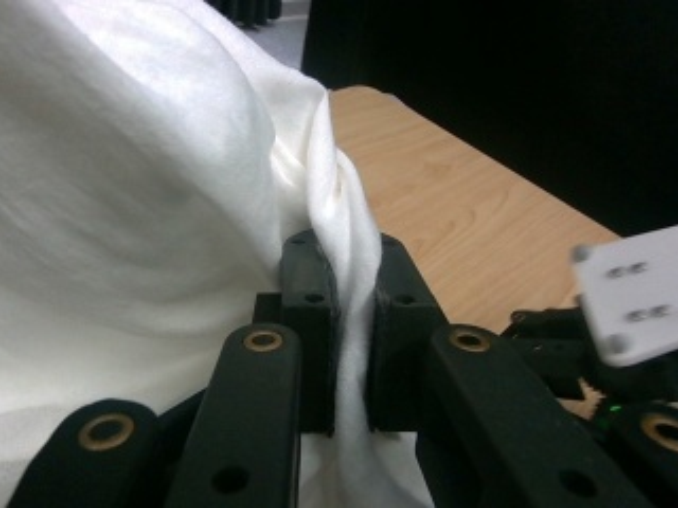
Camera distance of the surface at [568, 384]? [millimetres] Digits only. 232
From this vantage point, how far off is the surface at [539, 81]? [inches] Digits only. 45.7
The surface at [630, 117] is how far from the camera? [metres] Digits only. 1.065
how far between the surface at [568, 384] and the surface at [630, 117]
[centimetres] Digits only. 104.9
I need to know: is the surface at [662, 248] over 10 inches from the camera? No
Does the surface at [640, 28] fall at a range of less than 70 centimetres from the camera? No
